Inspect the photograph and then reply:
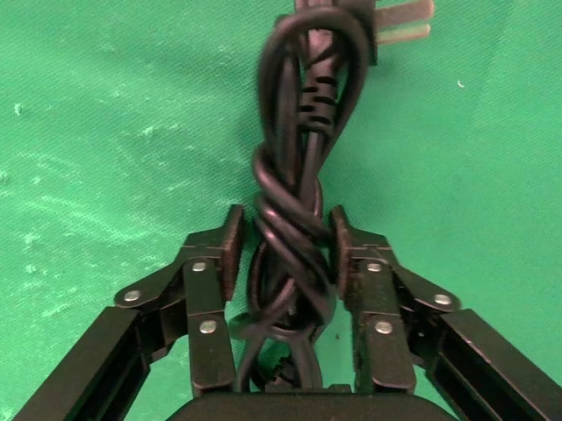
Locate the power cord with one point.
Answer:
(293, 174)

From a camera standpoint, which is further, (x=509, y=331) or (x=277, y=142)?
(x=509, y=331)

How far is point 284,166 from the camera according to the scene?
0.141m

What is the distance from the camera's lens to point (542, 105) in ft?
0.563

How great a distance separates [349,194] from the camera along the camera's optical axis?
17.1cm

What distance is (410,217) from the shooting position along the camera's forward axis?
0.177m

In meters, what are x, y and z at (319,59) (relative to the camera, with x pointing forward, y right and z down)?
(0.135, 0.013, -0.053)

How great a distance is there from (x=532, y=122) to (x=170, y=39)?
15.9 cm

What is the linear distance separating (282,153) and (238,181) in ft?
0.104

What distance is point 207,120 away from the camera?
156mm

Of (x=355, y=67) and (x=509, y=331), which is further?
(x=509, y=331)

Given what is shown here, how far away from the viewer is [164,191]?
0.527 ft

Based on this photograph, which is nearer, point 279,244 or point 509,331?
point 279,244

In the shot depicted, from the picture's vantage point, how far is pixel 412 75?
0.162 m

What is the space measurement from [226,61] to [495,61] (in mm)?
113

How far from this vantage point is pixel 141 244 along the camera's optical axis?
0.541 feet

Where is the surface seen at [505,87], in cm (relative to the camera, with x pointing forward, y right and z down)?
(16.8, 9.6, -5.3)

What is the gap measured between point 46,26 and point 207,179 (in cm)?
8.3
